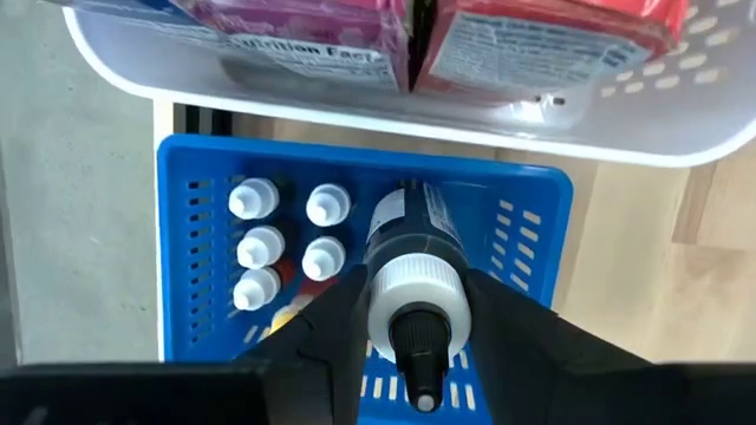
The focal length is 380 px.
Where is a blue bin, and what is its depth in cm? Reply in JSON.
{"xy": [508, 198], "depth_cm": 17.5}
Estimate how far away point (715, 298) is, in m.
0.193
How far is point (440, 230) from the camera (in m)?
0.116
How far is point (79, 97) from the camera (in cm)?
104.3
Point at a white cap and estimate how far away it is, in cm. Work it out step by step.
Location: (253, 198)
Edges: (253, 178), (253, 218)
Span in pixels = 218 - 178 = 40 px
Real span ≈ 1.7 cm
Distance from the camera = focal length × real span / span in pixels = 380 × 1.7 / 40 = 16.1 cm
